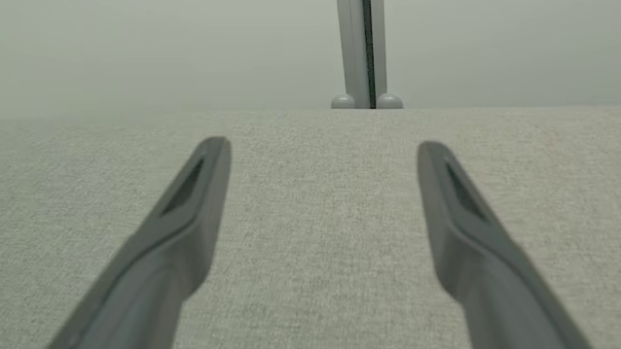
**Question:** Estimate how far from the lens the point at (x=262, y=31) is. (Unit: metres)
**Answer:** 0.692m

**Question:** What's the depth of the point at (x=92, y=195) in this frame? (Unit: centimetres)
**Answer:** 34.2cm

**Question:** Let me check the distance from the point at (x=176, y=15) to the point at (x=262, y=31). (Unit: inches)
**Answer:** 5.4in

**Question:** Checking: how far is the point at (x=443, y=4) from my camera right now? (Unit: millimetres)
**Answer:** 611mm

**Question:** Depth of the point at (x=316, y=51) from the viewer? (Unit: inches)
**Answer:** 27.2in

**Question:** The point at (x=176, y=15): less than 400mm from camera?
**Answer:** No

